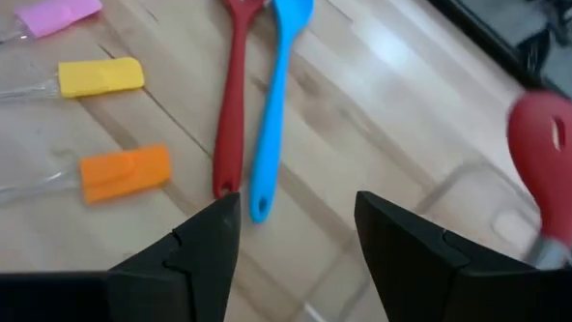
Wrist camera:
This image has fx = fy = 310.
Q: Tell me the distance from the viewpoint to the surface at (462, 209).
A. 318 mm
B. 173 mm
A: A
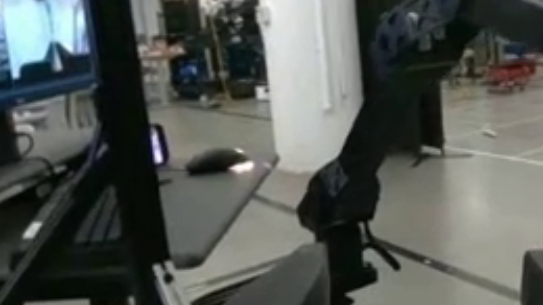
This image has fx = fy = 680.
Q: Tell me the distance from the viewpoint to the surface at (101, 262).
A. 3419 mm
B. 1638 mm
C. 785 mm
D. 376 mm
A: C
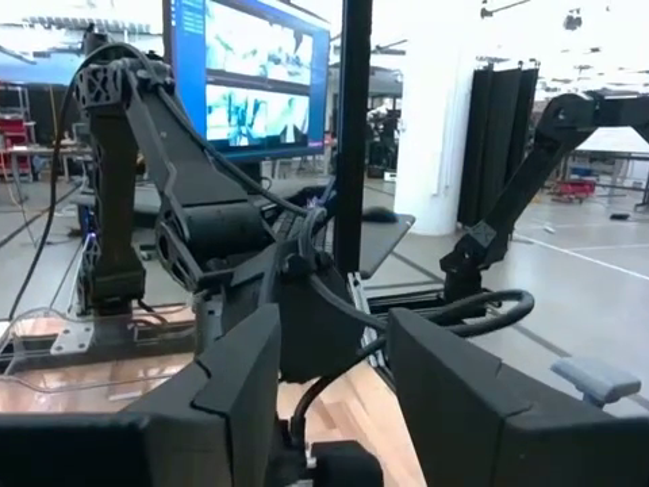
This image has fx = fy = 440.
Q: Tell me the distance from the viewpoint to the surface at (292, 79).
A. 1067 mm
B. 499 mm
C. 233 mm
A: A
